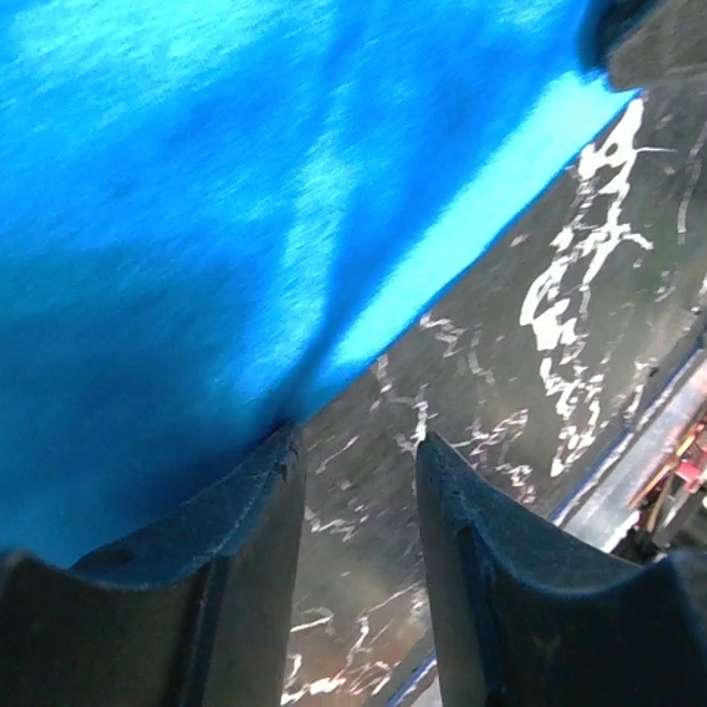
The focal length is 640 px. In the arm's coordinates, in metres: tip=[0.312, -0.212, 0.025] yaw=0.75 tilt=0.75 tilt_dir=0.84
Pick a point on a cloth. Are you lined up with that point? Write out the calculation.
Cloth: at (124, 206)
Where the gripper would land if it went straight down: (326, 408)
Error right in the image ≈ -0.033 m
Error up in the image ≈ 0.070 m
Image right, in the arm's axes = (cos(yaw), sin(yaw)) = (cos(0.75), sin(0.75)) = (0.732, 0.682)
Image up, in the arm's axes = (-sin(yaw), cos(yaw)) = (-0.682, 0.732)
Move = error right × image right + error up × image up = -0.033 × (0.732, 0.682) + 0.070 × (-0.682, 0.732) = (-0.072, 0.029) m
New position = tip + move = (0.312, -0.212) + (-0.072, 0.029) = (0.240, -0.183) m
Distance to move = √((-0.072)² + 0.029²) = 0.078 m
Lined up (within 0.02 m)? 0.078 ≥ 0.02, so no
